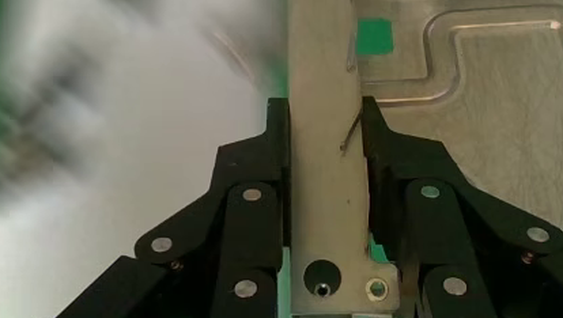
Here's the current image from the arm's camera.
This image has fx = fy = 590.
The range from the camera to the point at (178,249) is 11.1 centimetres.
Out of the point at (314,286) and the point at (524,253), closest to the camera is the point at (524,253).
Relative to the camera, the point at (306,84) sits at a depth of 16.5 centimetres.
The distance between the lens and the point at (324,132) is 15.8 centimetres.
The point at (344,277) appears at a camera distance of 14.2 centimetres.
